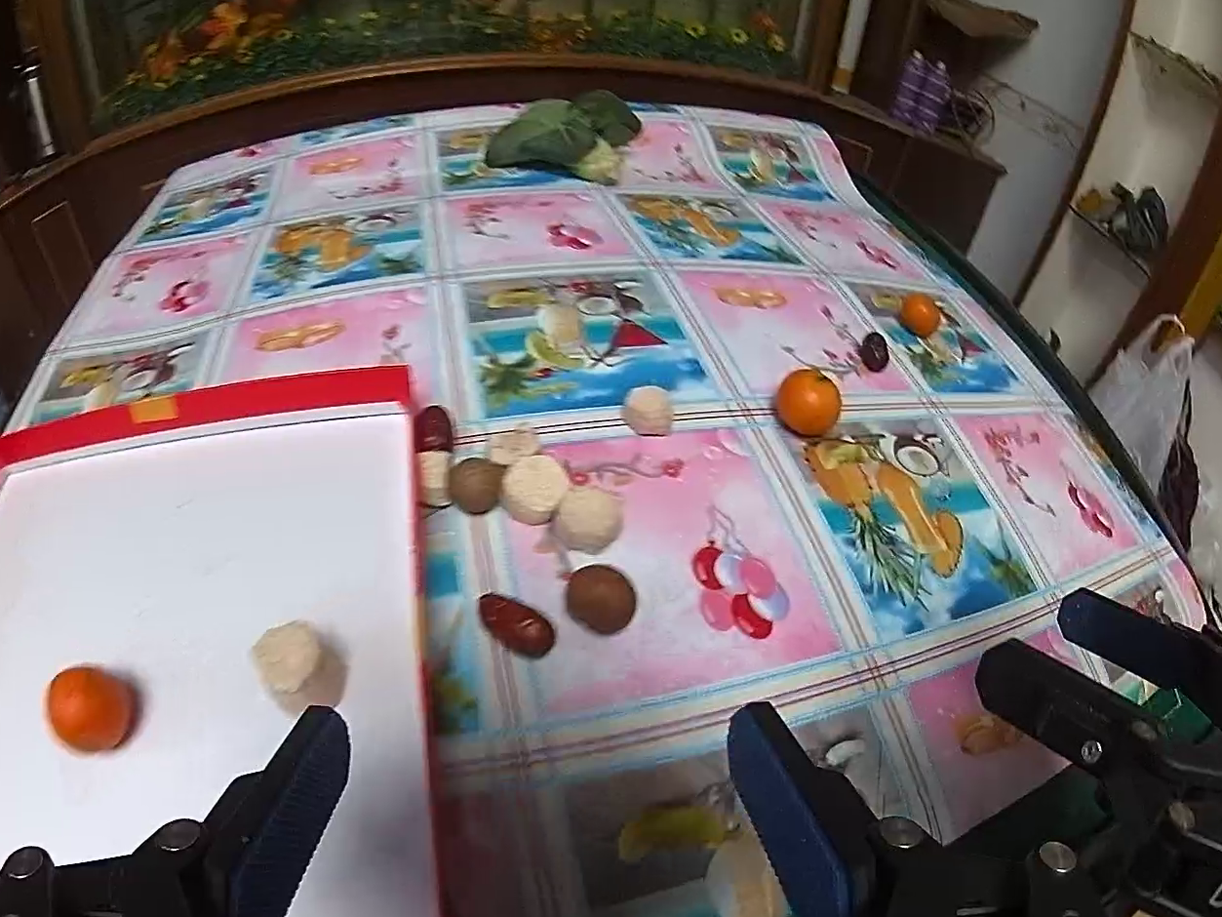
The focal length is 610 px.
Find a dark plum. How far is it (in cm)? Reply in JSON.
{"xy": [873, 351], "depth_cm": 34.1}
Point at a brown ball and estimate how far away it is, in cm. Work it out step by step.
Pixel: (604, 599)
Opposite edges: (564, 599), (637, 599)
Apparent size = 637 - 564 = 73 px
Real size ≈ 2.8 cm
Distance from the camera = focal length · real size / apparent size = 610 · 2.8 / 73 = 23.4 cm
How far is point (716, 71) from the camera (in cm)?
108.1
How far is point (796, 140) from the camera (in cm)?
57.4
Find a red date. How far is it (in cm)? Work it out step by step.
Pixel: (515, 623)
Opposite edges: (478, 607), (553, 647)
Apparent size = √((553 - 478)² + (647 - 607)²) = 85 px
Real size ≈ 3.2 cm
Distance from the camera = focal length · real size / apparent size = 610 · 3.2 / 85 = 23.0 cm
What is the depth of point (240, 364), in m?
0.337
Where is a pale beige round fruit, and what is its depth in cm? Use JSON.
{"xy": [293, 661], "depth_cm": 19.1}
